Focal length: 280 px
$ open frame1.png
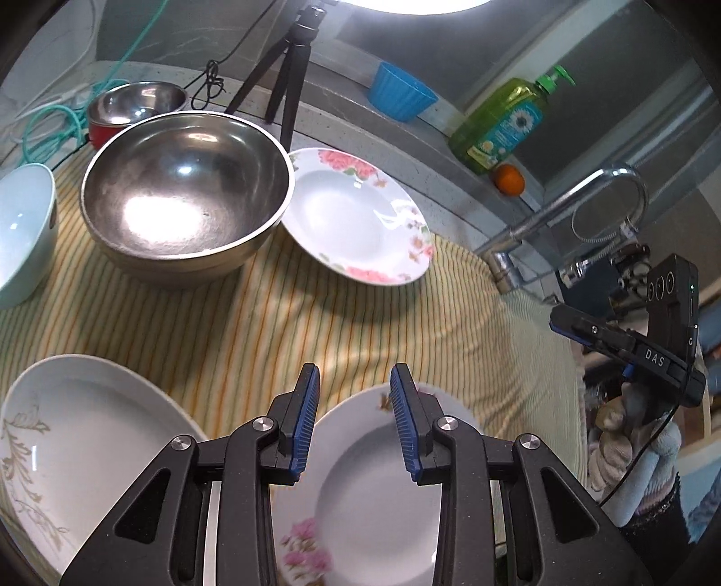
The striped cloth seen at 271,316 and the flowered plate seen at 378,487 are 15.5 centimetres apart.
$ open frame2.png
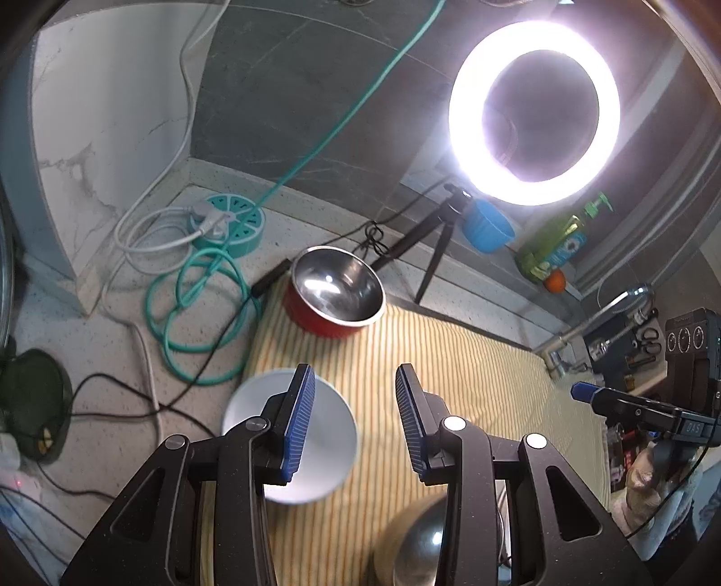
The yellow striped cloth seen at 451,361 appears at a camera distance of 37.9 centimetres.
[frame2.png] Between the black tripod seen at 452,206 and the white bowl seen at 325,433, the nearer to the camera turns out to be the white bowl.
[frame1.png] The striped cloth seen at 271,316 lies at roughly 19.7 centimetres from the camera.
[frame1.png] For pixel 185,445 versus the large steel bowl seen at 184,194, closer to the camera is pixel 185,445.
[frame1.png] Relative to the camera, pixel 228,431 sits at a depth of 14.9 centimetres.
